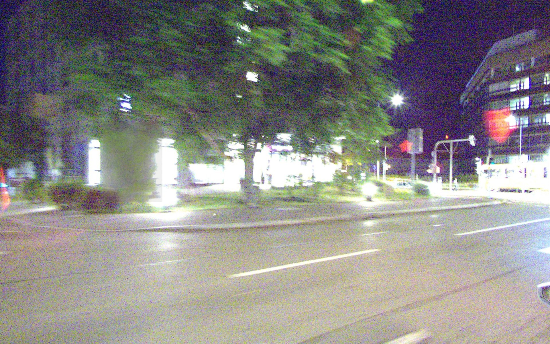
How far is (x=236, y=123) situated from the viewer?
9976 millimetres

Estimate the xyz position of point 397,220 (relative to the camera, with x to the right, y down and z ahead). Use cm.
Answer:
(368, 135, 862)

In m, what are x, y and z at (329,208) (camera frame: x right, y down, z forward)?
(1.81, 1.16, 9.80)

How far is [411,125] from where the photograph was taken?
15.4 m

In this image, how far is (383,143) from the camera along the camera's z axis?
20202 millimetres

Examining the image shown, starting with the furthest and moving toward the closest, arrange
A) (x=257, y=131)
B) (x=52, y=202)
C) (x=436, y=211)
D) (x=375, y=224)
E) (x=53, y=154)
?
1. (x=53, y=154)
2. (x=52, y=202)
3. (x=436, y=211)
4. (x=257, y=131)
5. (x=375, y=224)

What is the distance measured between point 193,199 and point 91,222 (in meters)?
4.71

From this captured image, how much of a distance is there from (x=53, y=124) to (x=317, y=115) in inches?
1117

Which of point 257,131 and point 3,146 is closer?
point 257,131

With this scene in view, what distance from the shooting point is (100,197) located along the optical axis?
34.7ft

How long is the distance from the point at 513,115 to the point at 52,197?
77442 mm

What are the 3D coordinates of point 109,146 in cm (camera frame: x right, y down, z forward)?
(-1188, -186, 2002)

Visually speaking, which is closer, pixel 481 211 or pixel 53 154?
pixel 481 211

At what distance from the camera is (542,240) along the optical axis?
617 centimetres

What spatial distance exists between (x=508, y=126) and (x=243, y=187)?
7135cm

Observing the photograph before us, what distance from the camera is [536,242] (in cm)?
600

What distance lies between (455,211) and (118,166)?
20326mm

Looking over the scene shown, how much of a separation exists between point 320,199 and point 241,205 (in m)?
4.11

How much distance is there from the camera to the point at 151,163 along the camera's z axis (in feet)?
69.0

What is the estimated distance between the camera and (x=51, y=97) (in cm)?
2723

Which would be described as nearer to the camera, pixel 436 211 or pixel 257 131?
pixel 257 131

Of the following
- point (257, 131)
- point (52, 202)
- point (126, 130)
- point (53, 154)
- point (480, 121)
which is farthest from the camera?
point (480, 121)

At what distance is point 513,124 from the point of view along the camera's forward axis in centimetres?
5955
